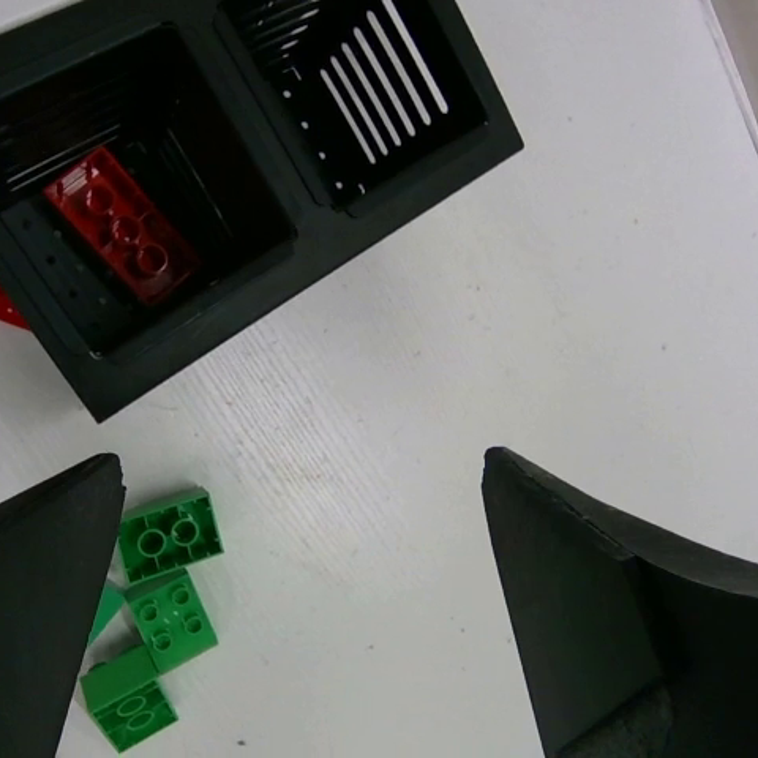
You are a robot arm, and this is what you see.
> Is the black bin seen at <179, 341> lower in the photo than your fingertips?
No.
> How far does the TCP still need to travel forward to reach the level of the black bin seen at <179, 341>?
Roughly 2.1 in.
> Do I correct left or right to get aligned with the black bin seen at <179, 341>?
left
